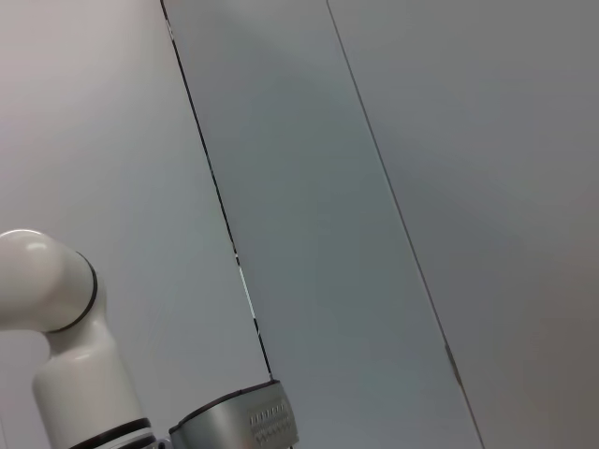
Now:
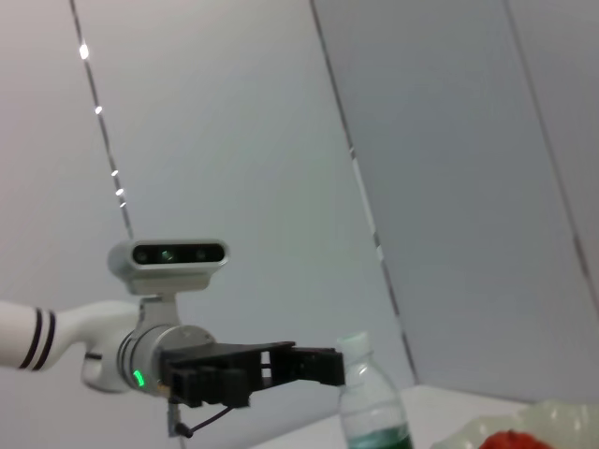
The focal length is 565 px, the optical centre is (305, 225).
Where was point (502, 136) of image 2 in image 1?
[374, 249]
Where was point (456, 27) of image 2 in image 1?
[326, 149]
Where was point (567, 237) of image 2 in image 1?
[440, 345]
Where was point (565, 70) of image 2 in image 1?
[423, 190]
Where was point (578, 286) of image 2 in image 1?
[454, 395]
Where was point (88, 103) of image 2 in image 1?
out of view
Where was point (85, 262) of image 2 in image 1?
out of view
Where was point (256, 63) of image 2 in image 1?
[137, 178]
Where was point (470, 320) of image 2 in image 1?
[359, 435]
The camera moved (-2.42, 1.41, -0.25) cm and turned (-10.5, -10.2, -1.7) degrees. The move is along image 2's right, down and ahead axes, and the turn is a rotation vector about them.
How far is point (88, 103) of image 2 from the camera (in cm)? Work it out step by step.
In image 1: out of view, so can't triangulate
Estimated depth ≈ 88.6 cm
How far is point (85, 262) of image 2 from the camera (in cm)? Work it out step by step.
In image 1: out of view, so can't triangulate
Estimated depth ≈ 84.2 cm
